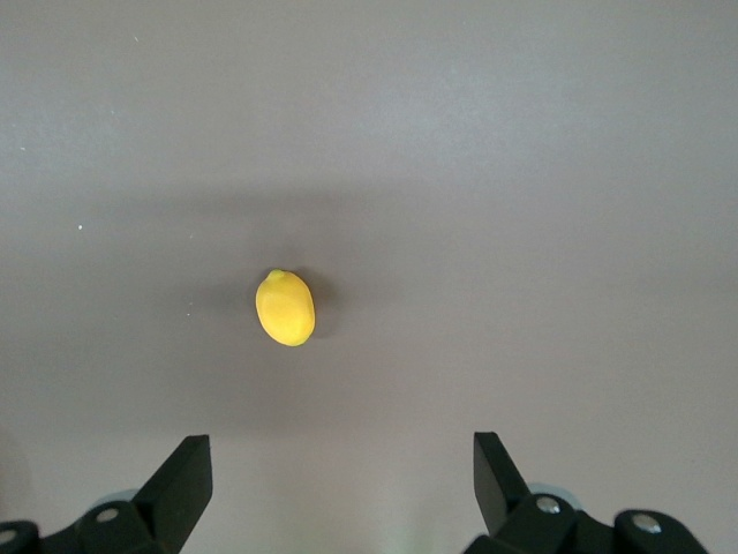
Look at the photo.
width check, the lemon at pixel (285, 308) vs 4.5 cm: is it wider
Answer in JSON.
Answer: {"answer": true}
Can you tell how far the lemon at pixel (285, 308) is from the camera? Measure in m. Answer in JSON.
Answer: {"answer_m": 0.492}
